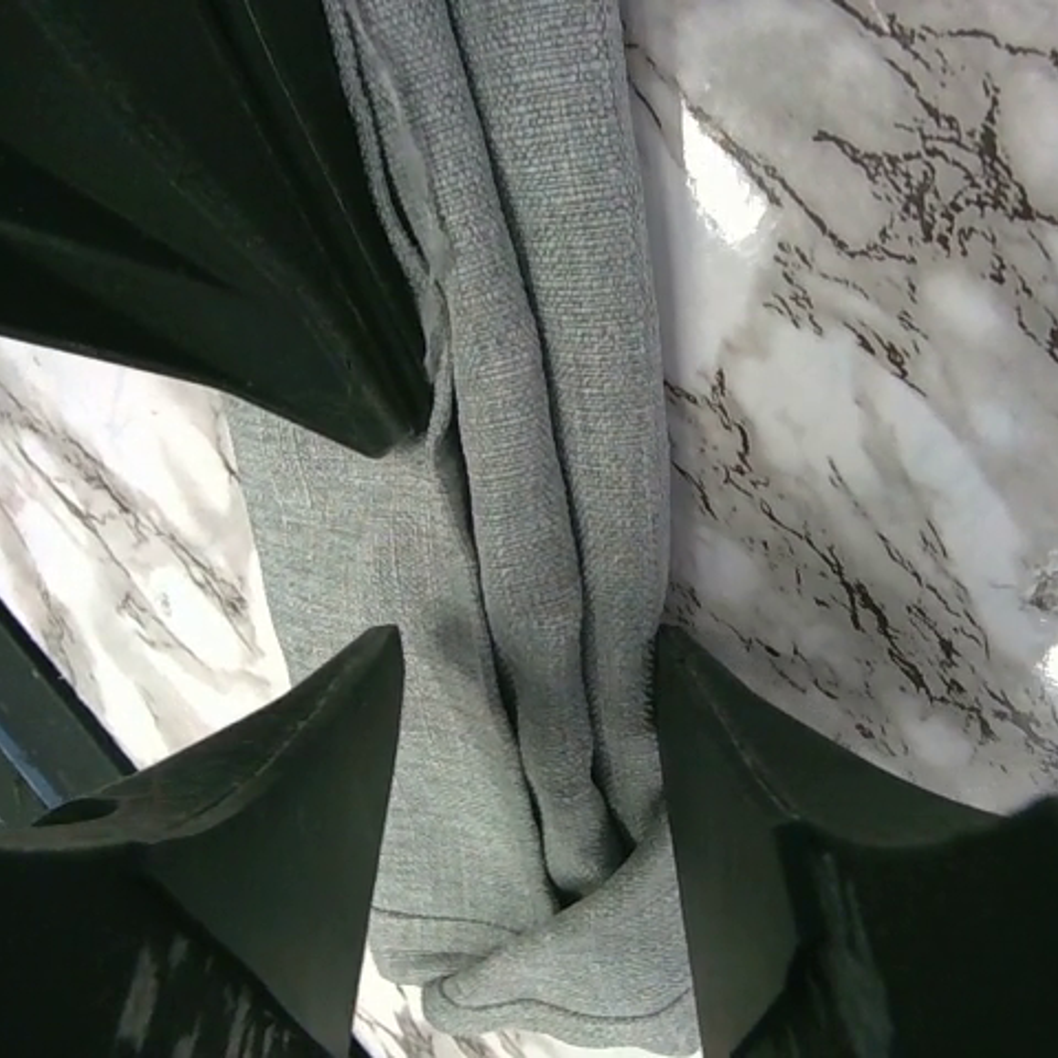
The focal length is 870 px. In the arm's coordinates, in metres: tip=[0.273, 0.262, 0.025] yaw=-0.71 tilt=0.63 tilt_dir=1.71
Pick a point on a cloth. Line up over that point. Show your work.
Cloth: pixel (508, 538)
Going straight down, the gripper lands at: (526, 648)
Error right in the image ≈ 0.001 m
Error up in the image ≈ 0.025 m
Image right, in the arm's axes = (cos(yaw), sin(yaw)) = (cos(-0.71), sin(-0.71)) = (0.758, -0.652)
Image up, in the arm's axes = (-sin(yaw), cos(yaw)) = (0.652, 0.758)
Move = error right × image right + error up × image up = 0.001 × (0.758, -0.652) + 0.025 × (0.652, 0.758) = (0.017, 0.018) m
New position = tip + move = (0.273, 0.262) + (0.017, 0.018) = (0.290, 0.280) m
Distance to move = √(0.017² + 0.018²) = 0.025 m
Lined up to begin with (within 0.02 m)? 0.025 ≥ 0.02, so no
